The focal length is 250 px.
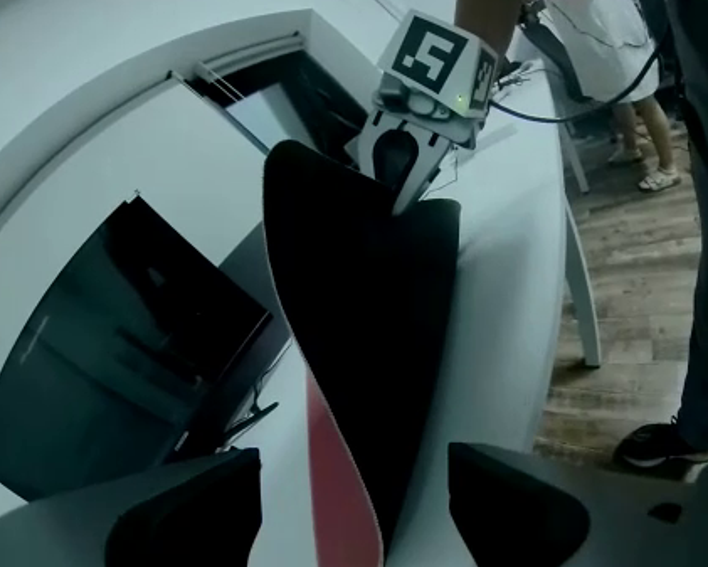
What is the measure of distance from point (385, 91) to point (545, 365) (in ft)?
0.879

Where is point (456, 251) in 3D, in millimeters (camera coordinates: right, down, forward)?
(147, -49, 354)

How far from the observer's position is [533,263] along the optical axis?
0.237 m

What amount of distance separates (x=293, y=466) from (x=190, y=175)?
2.918ft

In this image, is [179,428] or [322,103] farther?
[322,103]

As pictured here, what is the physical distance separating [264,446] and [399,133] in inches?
18.90

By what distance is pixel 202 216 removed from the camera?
74.8 centimetres

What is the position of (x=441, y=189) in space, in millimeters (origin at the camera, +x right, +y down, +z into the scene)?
(212, -237, 605)

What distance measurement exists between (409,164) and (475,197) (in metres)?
0.253

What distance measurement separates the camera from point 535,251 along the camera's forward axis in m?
0.246

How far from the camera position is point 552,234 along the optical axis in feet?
0.803

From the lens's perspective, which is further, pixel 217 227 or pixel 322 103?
pixel 322 103

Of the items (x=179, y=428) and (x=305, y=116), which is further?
(x=305, y=116)

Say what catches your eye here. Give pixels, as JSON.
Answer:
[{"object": "lifted mat", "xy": [367, 315]}]

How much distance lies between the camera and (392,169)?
0.276m

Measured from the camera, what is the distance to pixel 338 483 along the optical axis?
20.2 cm

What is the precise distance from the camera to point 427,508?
134 mm

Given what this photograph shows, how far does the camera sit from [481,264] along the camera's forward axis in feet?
0.970
